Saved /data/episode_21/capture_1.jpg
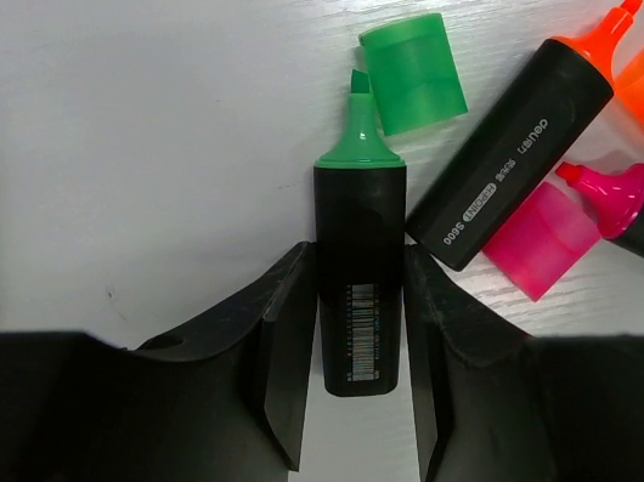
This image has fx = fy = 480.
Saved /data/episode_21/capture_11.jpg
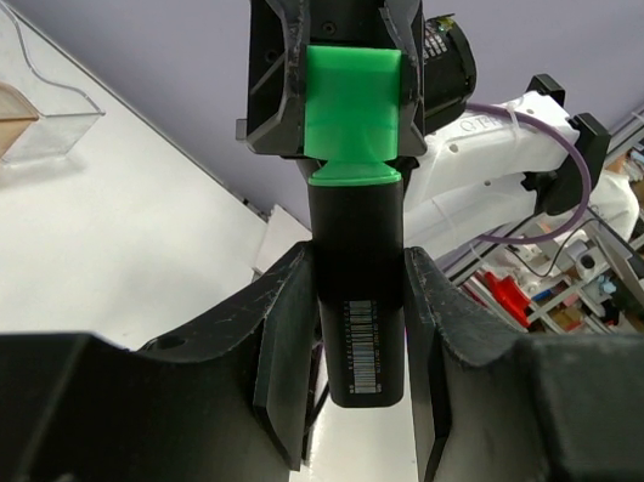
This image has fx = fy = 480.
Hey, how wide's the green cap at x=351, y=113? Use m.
The true width of the green cap at x=351, y=113 is 0.025 m.
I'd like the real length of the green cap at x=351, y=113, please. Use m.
The longest side of the green cap at x=351, y=113 is approximately 0.036 m.
